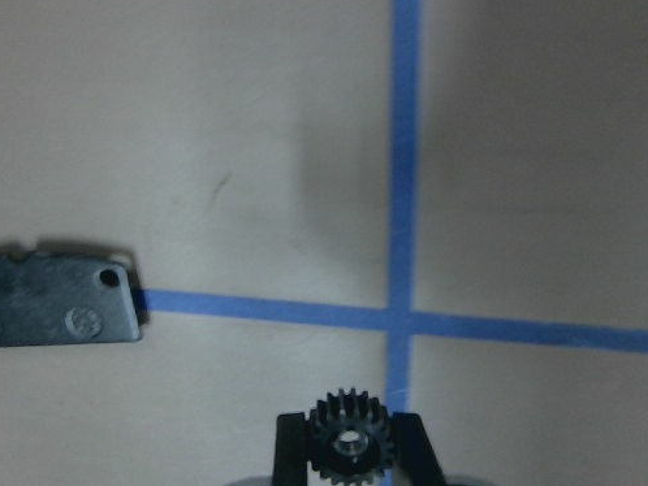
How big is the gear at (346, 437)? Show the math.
Real span ≈ 1.9 cm
Edges: (309, 437), (389, 437)
Span in pixels = 389 - 309 = 80 px
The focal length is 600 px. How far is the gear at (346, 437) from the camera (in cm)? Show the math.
Distance from the camera = focal length × real span / span in pixels = 600 × 1.9 / 80 = 14.2 cm
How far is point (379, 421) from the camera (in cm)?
14.3
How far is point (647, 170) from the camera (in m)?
0.213
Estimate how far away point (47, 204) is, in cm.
25.0
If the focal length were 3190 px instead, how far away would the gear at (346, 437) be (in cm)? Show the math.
Distance from the camera = focal length × real span / span in pixels = 3190 × 1.9 / 80 = 75.8 cm
